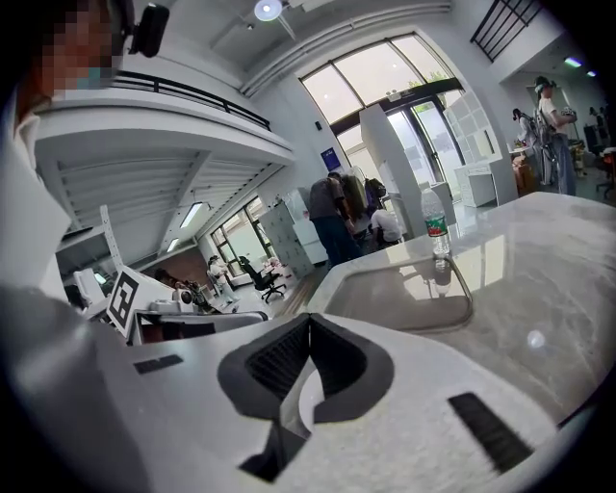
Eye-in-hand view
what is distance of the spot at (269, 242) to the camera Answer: 450.0 cm
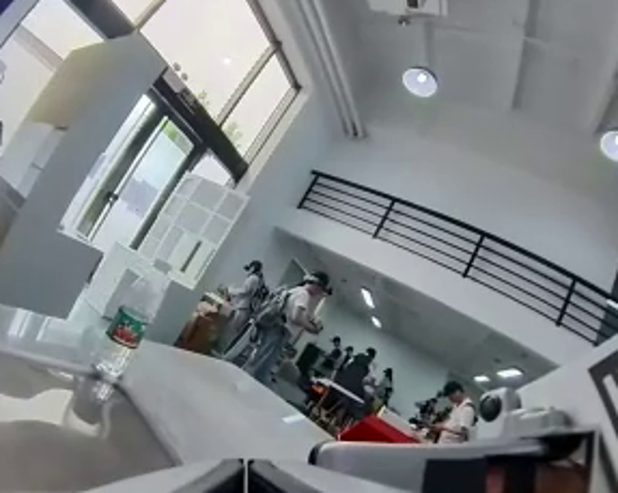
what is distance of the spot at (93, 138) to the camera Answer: 148.9 cm
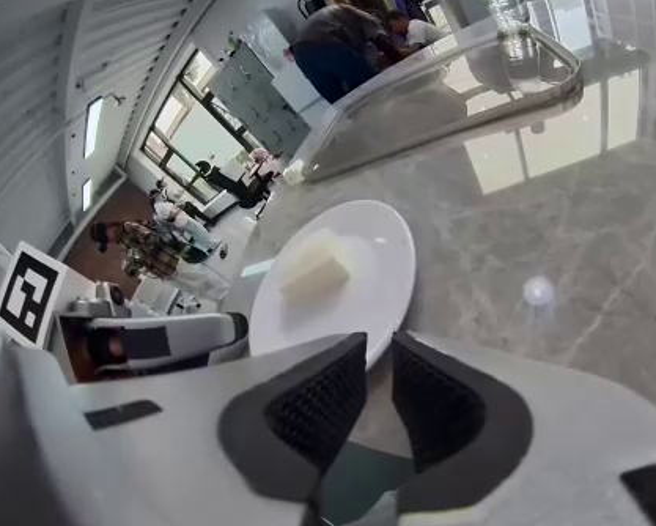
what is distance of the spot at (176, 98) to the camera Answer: 340.9 cm
